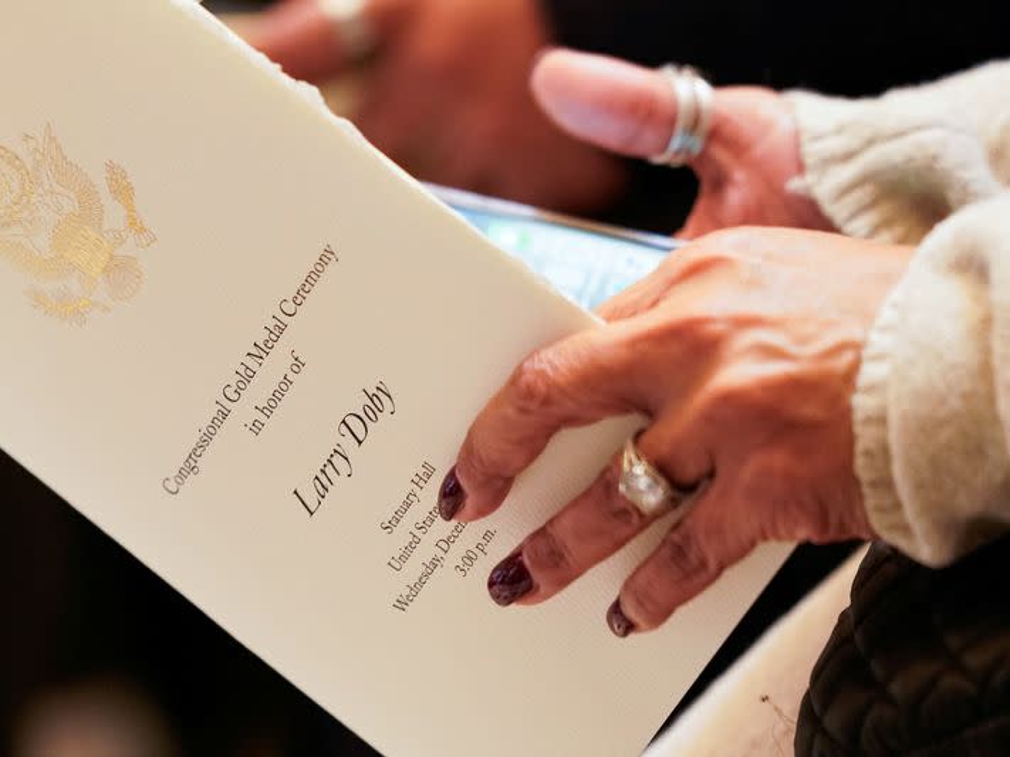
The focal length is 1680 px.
Which is farther from the spot the photo was taken from, the spot at pixel column 283, row 264 or the silver ring at column 688, row 115?

The more distant is the silver ring at column 688, row 115.

Estimate the distance from the camera to the spot at pixel column 1000, row 503. Give it in m.

Maybe 0.266 m.

Kindly provide the distance between the spot at pixel column 601, row 440 and the silver ring at column 688, row 115. Give it in m.

Looks like 0.113 m.

Compute the depth of the spot at pixel column 983, row 426 in camera coordinates. Give it in m.

Close to 0.261 m.

How far is the spot at pixel column 601, row 440 from me, looking through this camera, in m?

About 0.295 m.

